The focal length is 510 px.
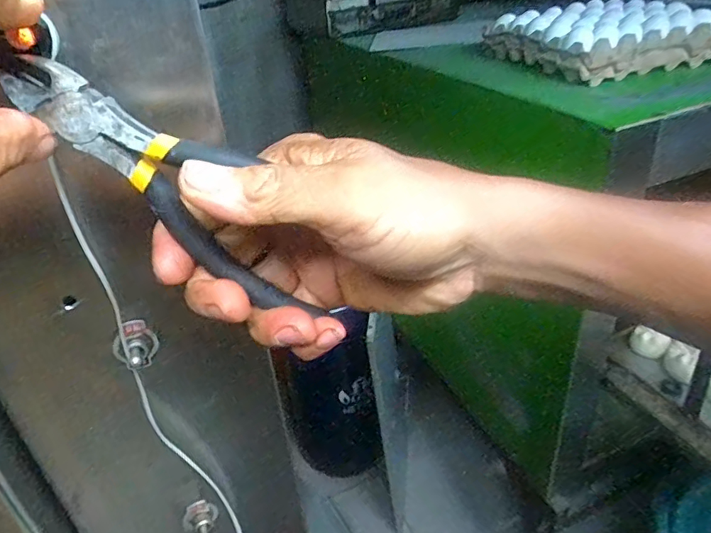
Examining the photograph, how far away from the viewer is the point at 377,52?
1.172 m

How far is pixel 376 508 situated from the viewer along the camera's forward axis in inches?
56.51

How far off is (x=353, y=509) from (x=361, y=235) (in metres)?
1.412

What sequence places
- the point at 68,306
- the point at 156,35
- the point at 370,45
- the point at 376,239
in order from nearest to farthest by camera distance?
1. the point at 376,239
2. the point at 156,35
3. the point at 68,306
4. the point at 370,45

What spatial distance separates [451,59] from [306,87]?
0.595m

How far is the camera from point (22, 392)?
0.810ft

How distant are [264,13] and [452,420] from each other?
49.37 inches

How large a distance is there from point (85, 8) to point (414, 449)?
4.412ft

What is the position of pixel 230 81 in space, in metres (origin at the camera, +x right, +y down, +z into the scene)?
(-0.437, -0.650, 1.755)

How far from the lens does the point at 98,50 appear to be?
0.190 meters

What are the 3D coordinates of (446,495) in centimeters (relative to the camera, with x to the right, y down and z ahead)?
(23.1, 58.2, 134.4)

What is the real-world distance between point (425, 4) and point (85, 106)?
4.251ft

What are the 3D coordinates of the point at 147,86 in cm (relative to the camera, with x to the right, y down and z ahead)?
(-8.5, -7.4, 20.4)

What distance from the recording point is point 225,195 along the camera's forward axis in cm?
17.3

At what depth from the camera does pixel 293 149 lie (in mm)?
197

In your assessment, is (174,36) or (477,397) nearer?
(174,36)

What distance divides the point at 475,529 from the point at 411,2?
133.2 centimetres

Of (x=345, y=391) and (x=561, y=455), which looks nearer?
(x=561, y=455)

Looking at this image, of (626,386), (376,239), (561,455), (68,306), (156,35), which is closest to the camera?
(376,239)

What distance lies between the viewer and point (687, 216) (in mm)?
242

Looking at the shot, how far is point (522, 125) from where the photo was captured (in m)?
0.805

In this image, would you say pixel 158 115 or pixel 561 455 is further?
pixel 561 455

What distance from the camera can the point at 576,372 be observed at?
88.7cm
